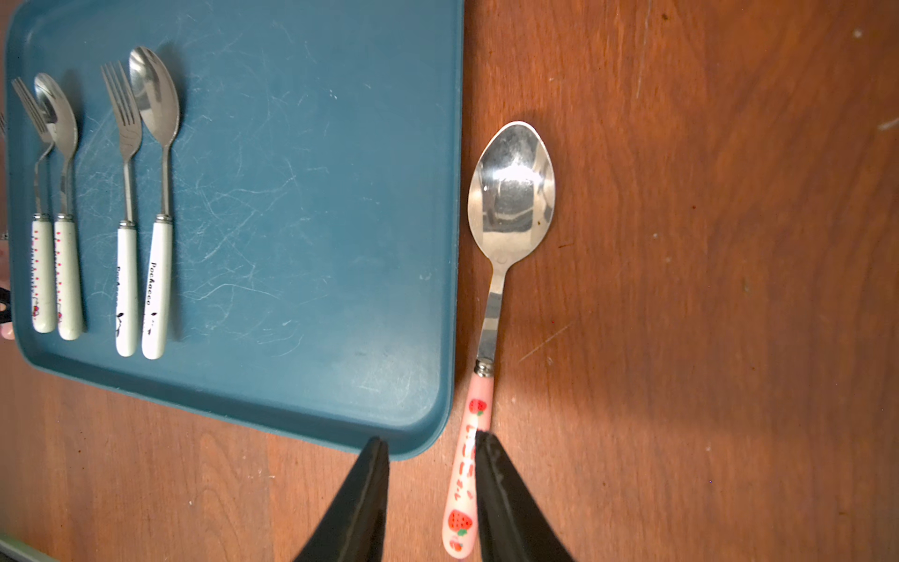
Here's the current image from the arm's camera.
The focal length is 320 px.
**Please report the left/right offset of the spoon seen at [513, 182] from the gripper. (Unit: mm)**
right: 29 mm

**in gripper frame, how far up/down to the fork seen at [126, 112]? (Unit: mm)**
up: 86 mm

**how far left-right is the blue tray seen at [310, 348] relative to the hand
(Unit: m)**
left: 0.068 m

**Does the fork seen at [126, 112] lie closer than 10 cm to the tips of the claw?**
no

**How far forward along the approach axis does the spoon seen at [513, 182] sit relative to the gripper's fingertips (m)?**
roughly 0.061 m

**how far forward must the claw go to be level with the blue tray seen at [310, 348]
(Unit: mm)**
roughly 72 mm

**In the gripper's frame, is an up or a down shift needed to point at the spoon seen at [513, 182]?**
up

